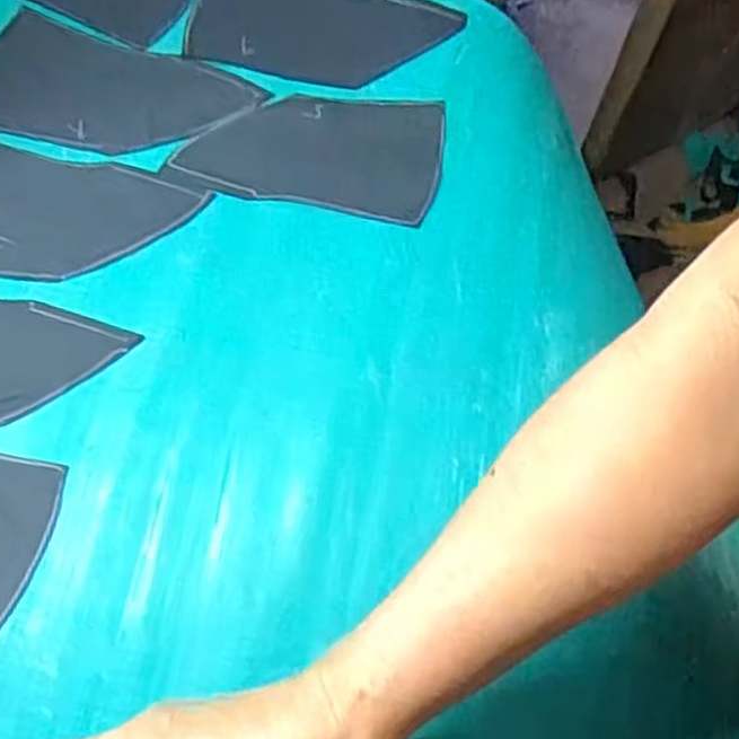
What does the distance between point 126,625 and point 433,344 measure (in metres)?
0.213

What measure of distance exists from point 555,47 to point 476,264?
3.990ft

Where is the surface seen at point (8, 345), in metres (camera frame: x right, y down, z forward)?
(-0.194, -0.013, 0.471)

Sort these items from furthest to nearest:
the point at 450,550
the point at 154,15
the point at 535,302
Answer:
the point at 154,15 > the point at 535,302 > the point at 450,550

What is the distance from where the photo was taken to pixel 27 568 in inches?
16.35

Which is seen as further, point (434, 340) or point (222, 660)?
point (434, 340)

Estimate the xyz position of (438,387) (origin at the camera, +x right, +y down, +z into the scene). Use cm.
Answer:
(3.7, 1.0, 46.5)

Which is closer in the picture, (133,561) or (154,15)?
(133,561)

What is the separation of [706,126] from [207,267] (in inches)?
48.44

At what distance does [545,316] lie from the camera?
481 mm

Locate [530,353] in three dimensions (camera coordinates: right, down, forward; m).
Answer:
(0.088, -0.009, 0.470)

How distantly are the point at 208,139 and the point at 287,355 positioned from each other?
0.157 metres

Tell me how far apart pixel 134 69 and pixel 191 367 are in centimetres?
22.6

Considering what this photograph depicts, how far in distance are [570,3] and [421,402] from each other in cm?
139.2

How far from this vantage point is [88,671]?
15.30 inches

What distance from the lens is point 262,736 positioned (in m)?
0.303

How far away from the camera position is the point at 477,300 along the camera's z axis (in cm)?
48.7

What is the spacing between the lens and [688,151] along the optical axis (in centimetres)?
144.2

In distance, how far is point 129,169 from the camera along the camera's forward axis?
529mm

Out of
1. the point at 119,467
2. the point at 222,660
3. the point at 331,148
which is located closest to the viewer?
the point at 222,660

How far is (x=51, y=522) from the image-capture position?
1.398 feet

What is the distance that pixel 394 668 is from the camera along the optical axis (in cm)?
30.4

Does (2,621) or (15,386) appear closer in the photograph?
(2,621)
